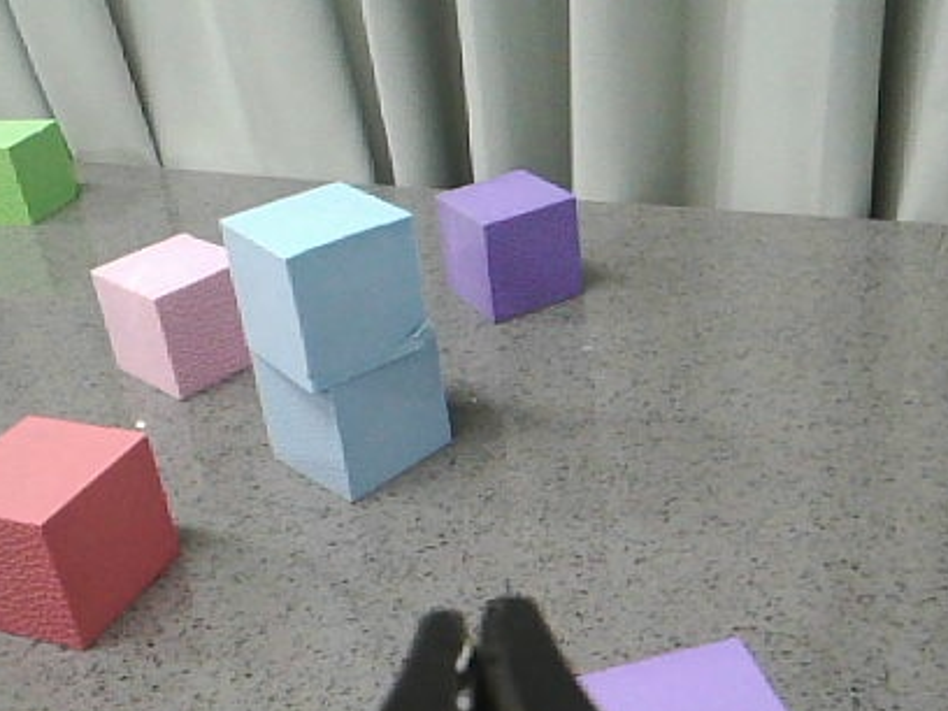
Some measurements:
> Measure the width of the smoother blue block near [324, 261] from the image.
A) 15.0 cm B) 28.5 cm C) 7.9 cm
C
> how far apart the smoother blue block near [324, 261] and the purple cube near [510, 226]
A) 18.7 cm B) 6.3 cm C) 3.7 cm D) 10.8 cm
A
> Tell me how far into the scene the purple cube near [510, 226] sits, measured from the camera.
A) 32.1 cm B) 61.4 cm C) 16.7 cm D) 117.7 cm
B
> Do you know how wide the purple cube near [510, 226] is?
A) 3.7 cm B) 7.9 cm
B
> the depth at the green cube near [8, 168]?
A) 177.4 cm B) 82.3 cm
B
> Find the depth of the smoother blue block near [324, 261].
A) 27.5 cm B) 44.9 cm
B
